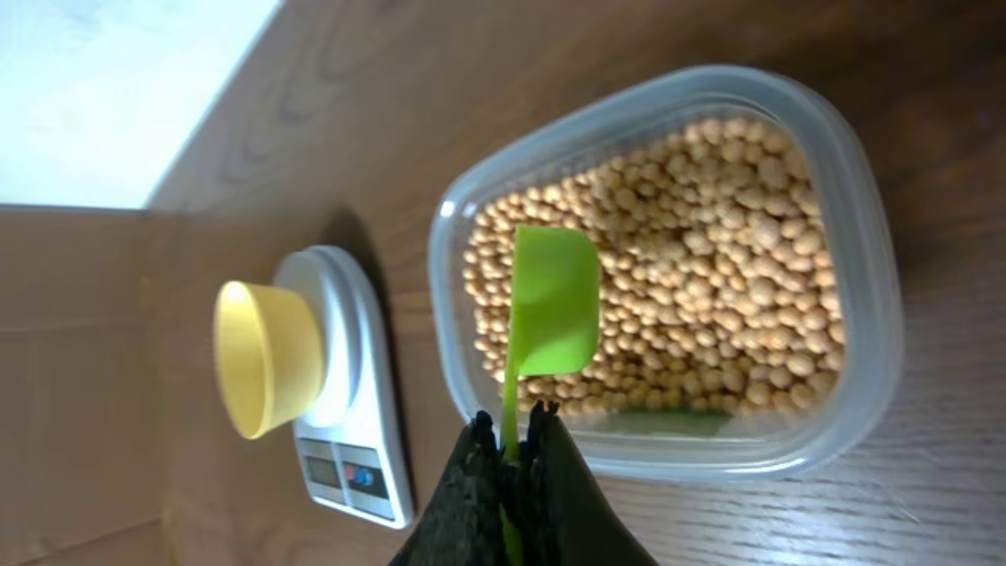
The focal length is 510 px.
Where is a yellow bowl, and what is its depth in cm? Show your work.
Position in the image: (268, 337)
Opposite edges: (263, 287), (274, 426)
Size in the image = √((274 - 263)² + (426 - 287)²) = 139 px
Physical size ≈ 9.9 cm
Depth = focal length · physical size / size in the image = 510 · 9.9 / 139 = 36.3 cm
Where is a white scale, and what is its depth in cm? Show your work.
Position in the image: (348, 439)
Opposite edges: (317, 245), (361, 515)
Size in the image = √((361 - 317)² + (515 - 245)²) = 274 px
Physical size ≈ 21.5 cm
Depth = focal length · physical size / size in the image = 510 · 21.5 / 274 = 40.0 cm
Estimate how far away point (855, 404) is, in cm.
11.5
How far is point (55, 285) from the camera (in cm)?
90.6
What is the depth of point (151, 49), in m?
0.540
